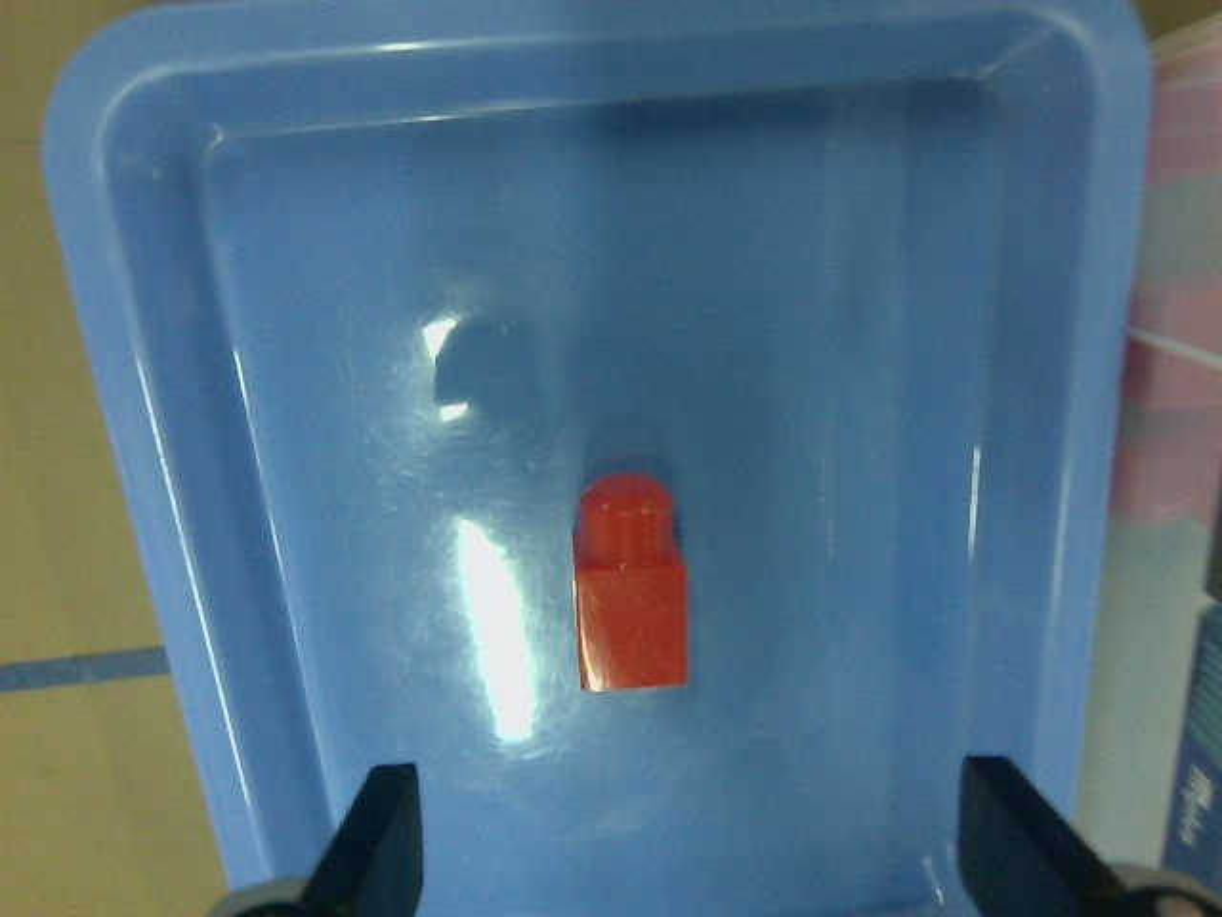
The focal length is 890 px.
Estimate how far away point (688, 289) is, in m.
0.25
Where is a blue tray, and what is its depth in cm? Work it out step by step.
Pixel: (289, 383)
Edges: (119, 458), (1110, 458)
Span in pixels = 1110 − 119 = 991 px
Physical span ≈ 25.6 cm
Distance from the camera = focal length × physical span ÷ span in pixels = 890 × 25.6 ÷ 991 = 23.0 cm
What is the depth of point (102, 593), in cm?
26.1
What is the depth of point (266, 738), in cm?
26.0
